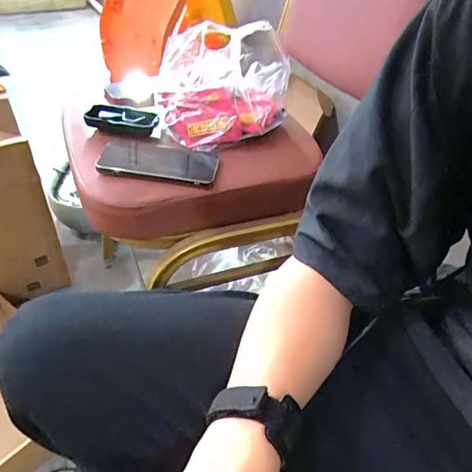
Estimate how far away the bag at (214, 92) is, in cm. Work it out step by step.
Edge pixels: (155, 84), (288, 83)
Physical span ≈ 20.9 cm
Apparent span = √((288 − 155)² + (84 − 83)²) = 133 px
Focal length ≈ 430 px
Distance from the camera = focal length × physical span ÷ apparent span = 430 × 20.9 ÷ 133 = 67.6 cm
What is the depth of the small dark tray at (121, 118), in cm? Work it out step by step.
Edge pixels: (83, 114), (157, 125)
Physical span ≈ 11.6 cm
Apparent span = √((157 − 83)² + (125 − 114)²) = 75 px
Distance from the camera = focal length × physical span ÷ apparent span = 430 × 11.6 ÷ 75 = 66.5 cm
